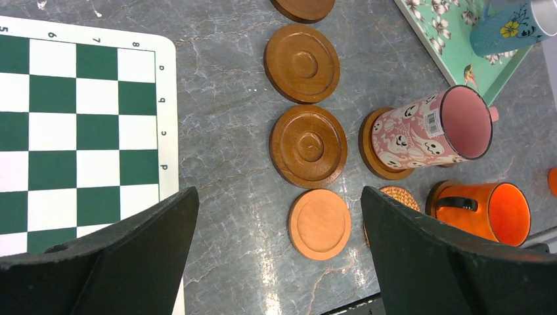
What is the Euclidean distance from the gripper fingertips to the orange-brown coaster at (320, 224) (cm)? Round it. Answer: 23 cm
